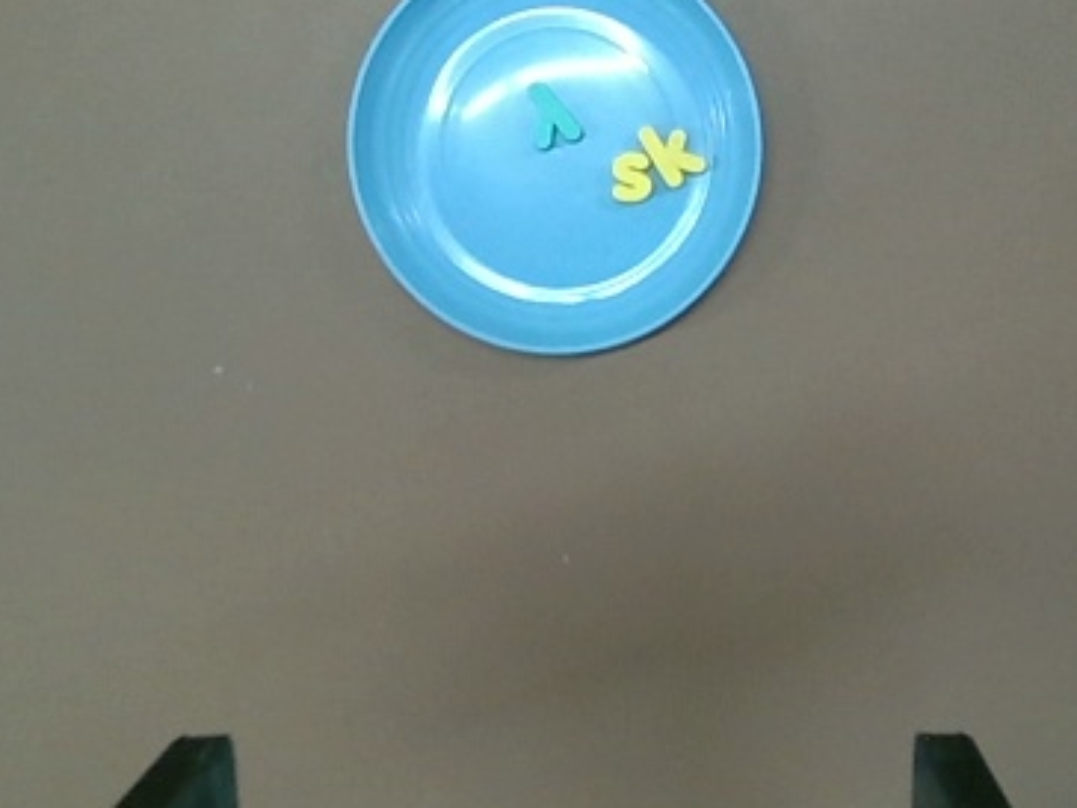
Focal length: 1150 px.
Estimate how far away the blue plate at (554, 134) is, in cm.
55.0
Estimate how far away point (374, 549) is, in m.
0.587
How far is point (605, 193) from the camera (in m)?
0.564
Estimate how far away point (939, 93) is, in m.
0.566
